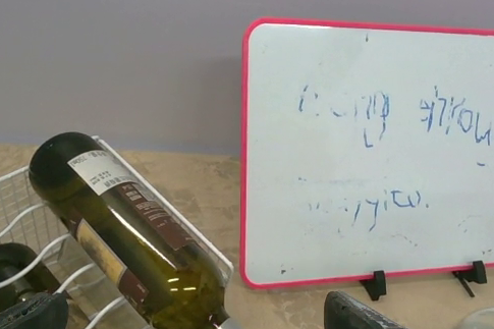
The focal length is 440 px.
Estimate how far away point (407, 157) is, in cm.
52.7
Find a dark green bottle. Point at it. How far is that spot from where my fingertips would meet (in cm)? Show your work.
Where the fingertips would meet: pixel (192, 302), depth ≈ 14.8 cm
Dark green bottle: pixel (133, 244), depth ≈ 34.2 cm
Forward = object depth - fingertip depth = 34.2 - 14.8 = 19.4 cm
Right of the fingertips ≈ -5.6 cm
Down from the fingertips ≈ -1.2 cm
Total distance = sqrt(forward^2 + right^2 + down^2) = sqrt(19.4^2 + (-5.6)^2 + (-1.2)^2) = 20.2 cm
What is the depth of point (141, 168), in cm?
63.7
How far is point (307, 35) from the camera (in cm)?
46.4
